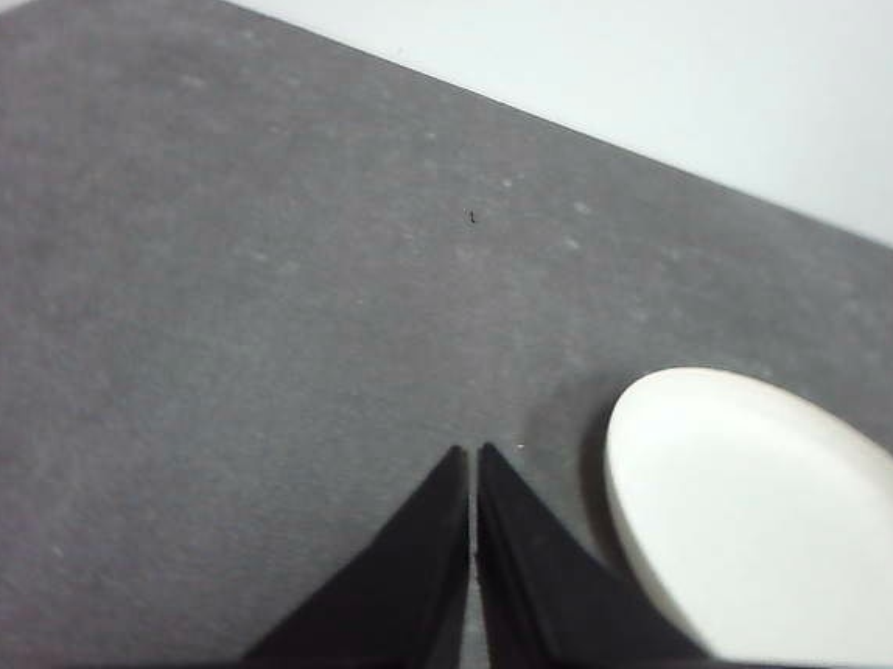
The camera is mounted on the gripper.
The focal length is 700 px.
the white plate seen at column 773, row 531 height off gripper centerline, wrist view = down by 5.5 in
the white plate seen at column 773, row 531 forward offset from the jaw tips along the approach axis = 6.2 in
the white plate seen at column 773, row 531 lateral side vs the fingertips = right
